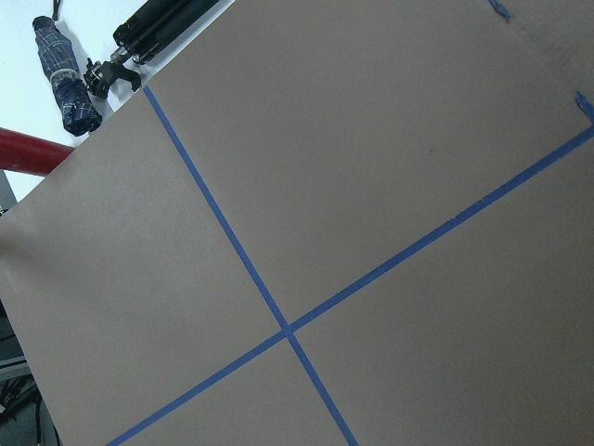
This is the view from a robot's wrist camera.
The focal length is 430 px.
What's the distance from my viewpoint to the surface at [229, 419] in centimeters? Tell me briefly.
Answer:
Somewhere near 55.3 centimetres.
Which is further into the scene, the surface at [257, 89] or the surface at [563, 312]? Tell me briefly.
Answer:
Farther: the surface at [257, 89]
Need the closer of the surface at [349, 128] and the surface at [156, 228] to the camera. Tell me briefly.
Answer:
Going with the surface at [349, 128].
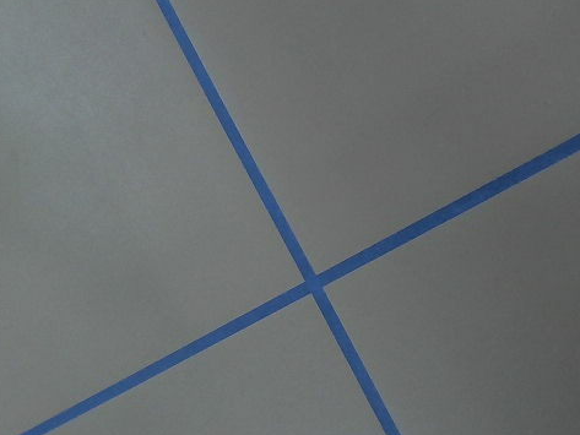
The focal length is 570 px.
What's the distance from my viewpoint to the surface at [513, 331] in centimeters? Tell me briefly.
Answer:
Somewhere near 39.5 centimetres.
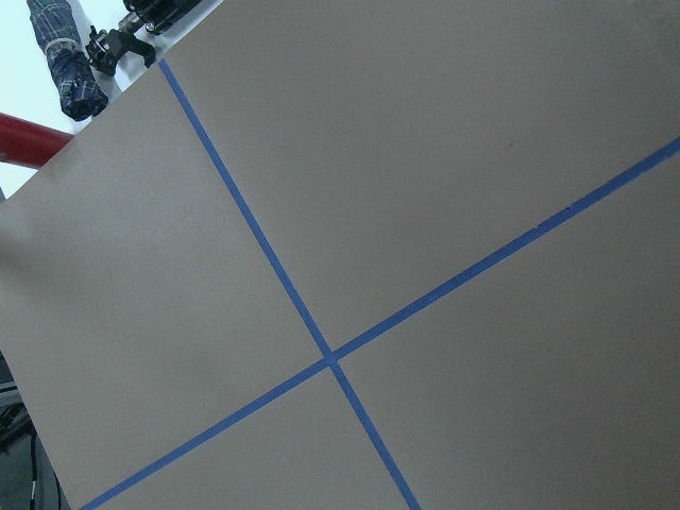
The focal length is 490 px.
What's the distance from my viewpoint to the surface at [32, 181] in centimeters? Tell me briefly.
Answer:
Somewhere near 64.8 centimetres.
